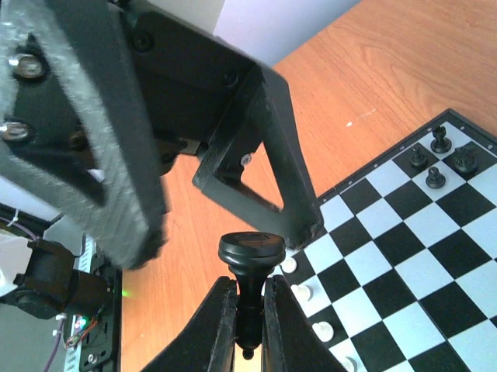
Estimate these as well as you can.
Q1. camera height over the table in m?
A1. Approx. 0.30 m

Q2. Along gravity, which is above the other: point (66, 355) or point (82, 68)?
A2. Point (82, 68)

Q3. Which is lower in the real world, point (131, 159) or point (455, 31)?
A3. Point (455, 31)

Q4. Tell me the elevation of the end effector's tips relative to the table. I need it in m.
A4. Approx. 0.22 m

